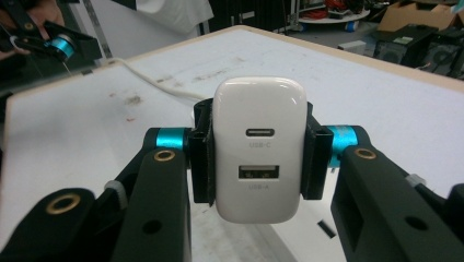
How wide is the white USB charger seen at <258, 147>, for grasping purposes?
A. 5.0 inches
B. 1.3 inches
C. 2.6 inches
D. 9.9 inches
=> B
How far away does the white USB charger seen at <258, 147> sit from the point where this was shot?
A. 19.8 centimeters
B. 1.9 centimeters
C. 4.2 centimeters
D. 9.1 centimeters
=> D
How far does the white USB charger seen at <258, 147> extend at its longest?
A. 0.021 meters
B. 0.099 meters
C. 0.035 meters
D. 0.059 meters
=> D
